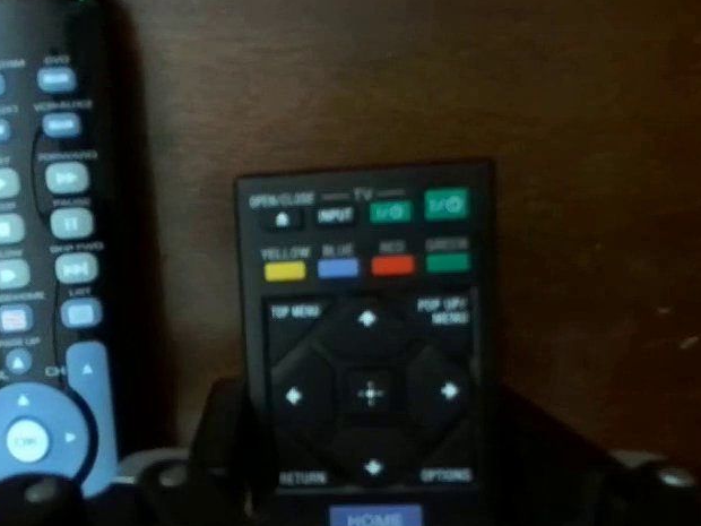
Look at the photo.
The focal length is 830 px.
Between the small black remote near x=374, y=358 and the surface at x=617, y=367, the greater distance from the camera belongs to the surface at x=617, y=367.
The depth at the surface at x=634, y=108 is 20.6 cm.
Straight-line distance, the surface at x=694, y=373 to the small black remote near x=374, y=358: 9.6 cm.
The distance between the camera and the surface at x=379, y=235 comes out to 15.5 cm.
The surface at x=233, y=362 lies at roughly 20.3 cm from the camera.
The camera is separated from the surface at x=314, y=157 by 20.1 cm.
The estimated depth of the surface at x=196, y=382 from the camera is 20.2 cm.
